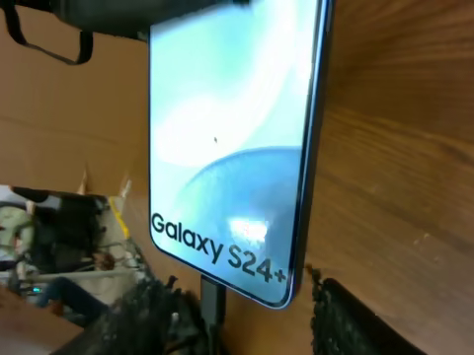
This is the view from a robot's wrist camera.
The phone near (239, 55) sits 7.4 cm from the gripper's fingertips.
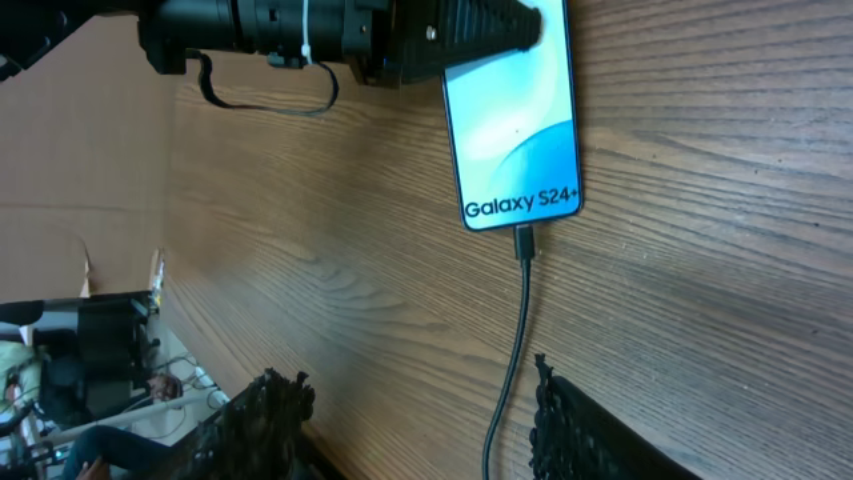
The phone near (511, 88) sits 20.0 cm from the gripper's fingertips.
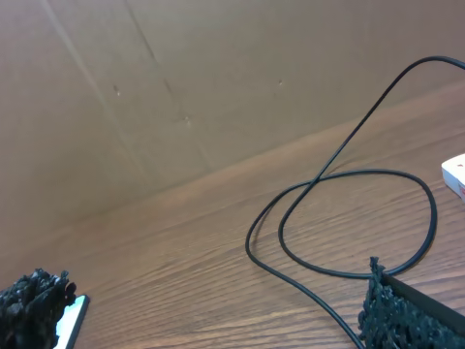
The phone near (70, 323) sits 41.1 cm from the gripper's fingertips.
